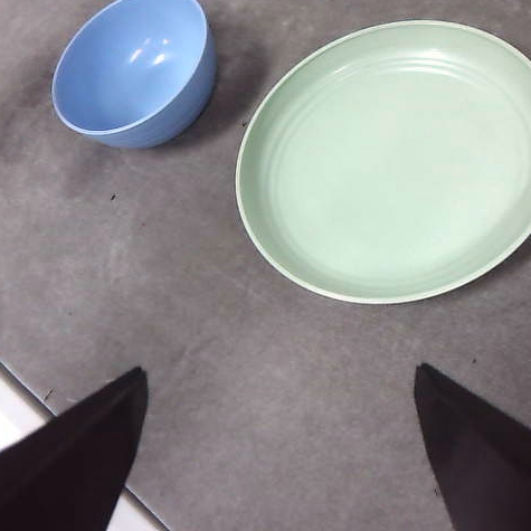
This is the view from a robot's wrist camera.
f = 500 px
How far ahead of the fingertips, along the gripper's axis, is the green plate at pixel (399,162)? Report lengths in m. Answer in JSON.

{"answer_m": 0.232}

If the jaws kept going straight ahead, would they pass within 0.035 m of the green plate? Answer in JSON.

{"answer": false}

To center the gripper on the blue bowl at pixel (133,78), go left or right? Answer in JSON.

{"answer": "left"}

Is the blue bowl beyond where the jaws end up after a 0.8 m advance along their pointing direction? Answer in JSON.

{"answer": false}

